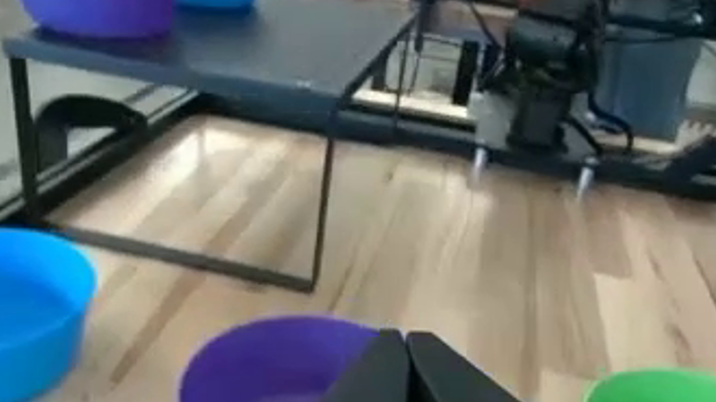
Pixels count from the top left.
Need the farther of the surface at (523, 133) and the surface at (252, 70) from the camera. Answer: surface at (523, 133)
what depth is the surface at (571, 177) at
[cm] Number only. Answer: 68.6
In this picture, how far from the camera is the surface at (693, 255)? [cm] Number only. Answer: 57.2
Depth order question: does the surface at (658, 318) come after the surface at (571, 148) going away from the camera? (Y/N) Answer: N
Give me the depth of the surface at (461, 255). [cm] Number only. Answer: 52.5
How long would a straight line from the surface at (523, 133) to the surface at (658, 318) be? [cm] Number only. Answer: 27.1
how far apart the surface at (693, 255) and the surface at (571, 148)
[cm] Number only. Answer: 17.2
If I drew a straight line from the surface at (571, 177) to the surface at (252, 70), how long would it be? [cm] Number only. Answer: 38.0
